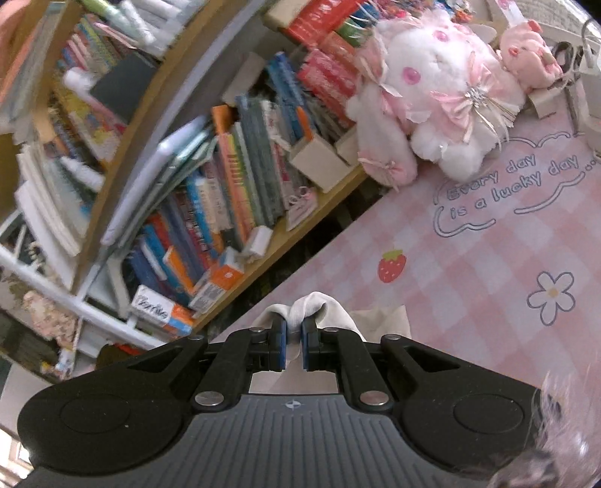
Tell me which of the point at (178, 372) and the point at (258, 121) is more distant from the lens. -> point at (258, 121)
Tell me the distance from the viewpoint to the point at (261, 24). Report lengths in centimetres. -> 37.3
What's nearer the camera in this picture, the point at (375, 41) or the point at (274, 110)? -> point at (375, 41)
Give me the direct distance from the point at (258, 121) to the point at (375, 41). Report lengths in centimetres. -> 21.4
